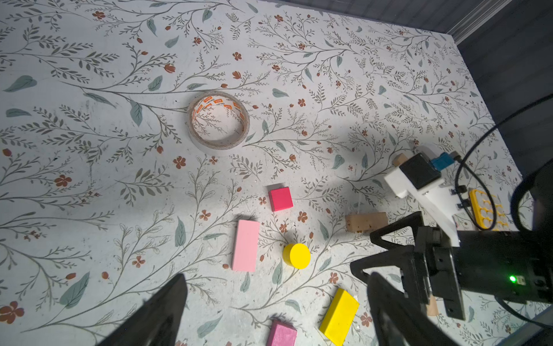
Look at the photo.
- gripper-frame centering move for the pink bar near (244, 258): Left: 39 mm / down: 118 mm
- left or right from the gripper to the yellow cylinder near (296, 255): Right
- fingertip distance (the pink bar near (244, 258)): 172 mm
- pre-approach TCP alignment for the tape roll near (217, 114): Left: 91 mm / up: 26 mm
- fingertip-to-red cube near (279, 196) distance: 197 mm
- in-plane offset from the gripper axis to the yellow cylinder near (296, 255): Right: 29 mm / down: 119 mm
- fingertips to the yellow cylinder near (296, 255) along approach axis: 124 mm
